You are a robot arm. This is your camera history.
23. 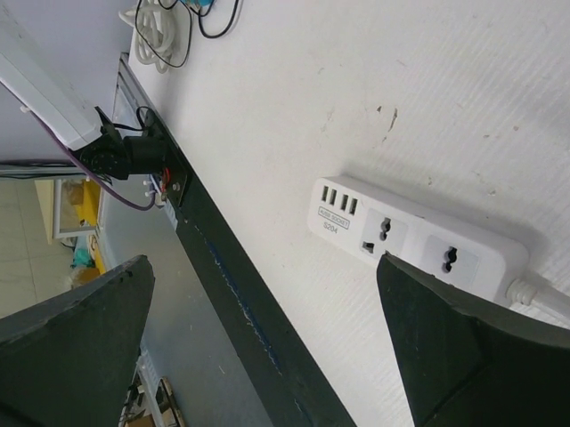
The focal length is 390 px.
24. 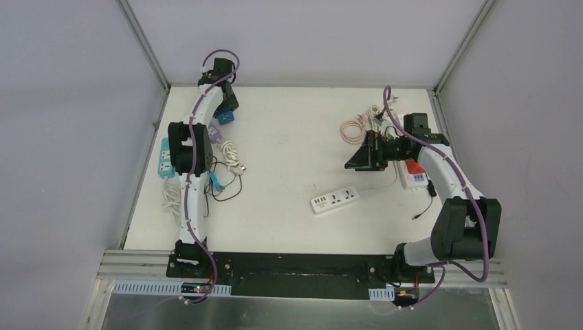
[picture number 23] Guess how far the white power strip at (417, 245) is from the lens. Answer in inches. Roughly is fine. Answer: around 10 in
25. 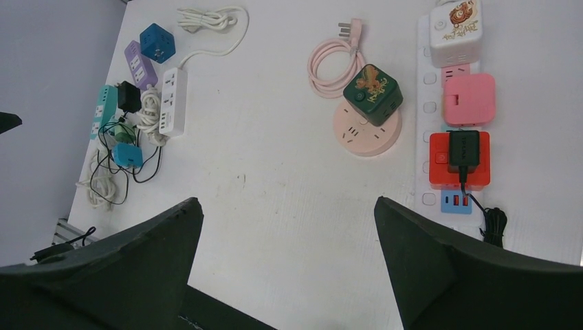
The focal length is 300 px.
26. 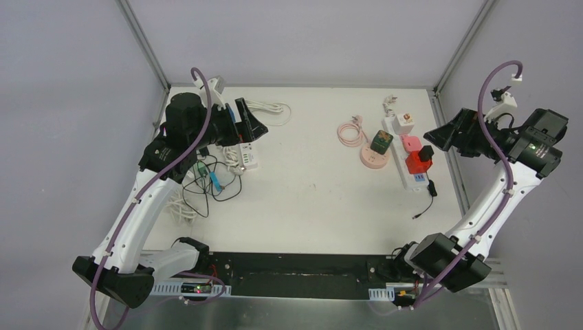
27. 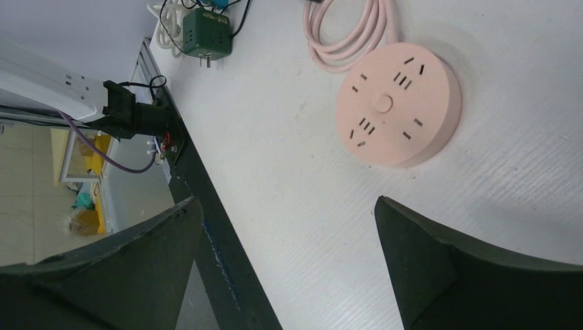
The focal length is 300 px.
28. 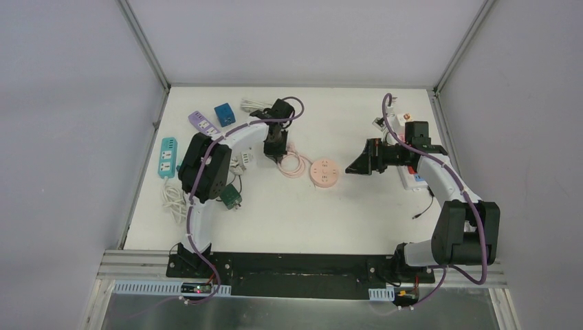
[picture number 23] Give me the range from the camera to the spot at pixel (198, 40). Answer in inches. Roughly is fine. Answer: around 20 in
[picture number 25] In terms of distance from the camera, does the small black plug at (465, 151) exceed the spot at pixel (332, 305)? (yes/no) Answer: no
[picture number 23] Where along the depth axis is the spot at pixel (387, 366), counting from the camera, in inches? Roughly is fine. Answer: around 12 in
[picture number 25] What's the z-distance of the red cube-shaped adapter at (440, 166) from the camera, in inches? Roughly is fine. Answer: around 13 in
